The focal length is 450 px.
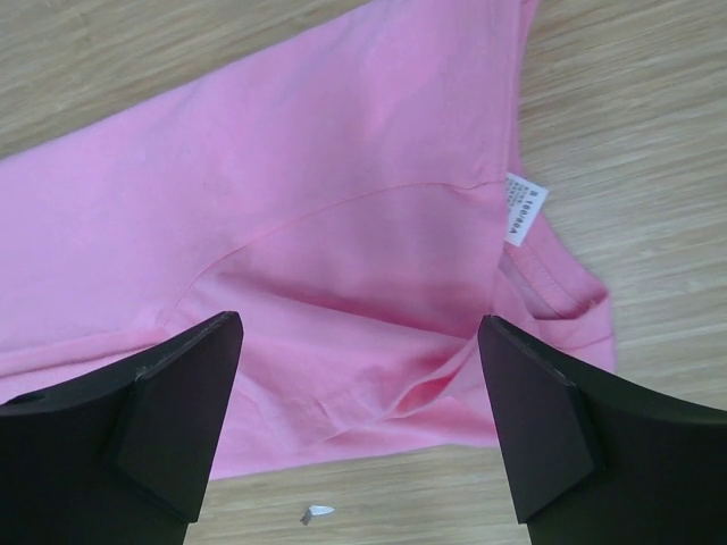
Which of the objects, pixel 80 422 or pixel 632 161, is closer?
pixel 80 422

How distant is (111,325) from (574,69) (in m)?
0.299

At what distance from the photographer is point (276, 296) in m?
0.255

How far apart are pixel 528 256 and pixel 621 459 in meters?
0.166

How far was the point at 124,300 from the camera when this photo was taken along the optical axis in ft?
0.906

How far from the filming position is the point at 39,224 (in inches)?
10.98

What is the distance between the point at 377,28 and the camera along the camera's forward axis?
22.0cm

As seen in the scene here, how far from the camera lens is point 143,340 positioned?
0.279 m

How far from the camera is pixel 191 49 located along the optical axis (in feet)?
0.791

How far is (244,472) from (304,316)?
11.5cm

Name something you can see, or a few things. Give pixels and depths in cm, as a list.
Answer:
- white neck tag [519,207]: 21.8 cm

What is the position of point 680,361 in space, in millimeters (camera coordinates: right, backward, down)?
(157, -219, 45)

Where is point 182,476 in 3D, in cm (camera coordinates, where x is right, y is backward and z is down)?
(-4.3, -10.4, 4.8)

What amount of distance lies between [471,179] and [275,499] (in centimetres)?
22.8

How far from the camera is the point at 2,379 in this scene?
0.306 metres

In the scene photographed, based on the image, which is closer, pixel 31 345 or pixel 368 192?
pixel 368 192

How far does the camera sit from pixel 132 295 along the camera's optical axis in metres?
0.275

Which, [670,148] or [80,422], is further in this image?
[670,148]
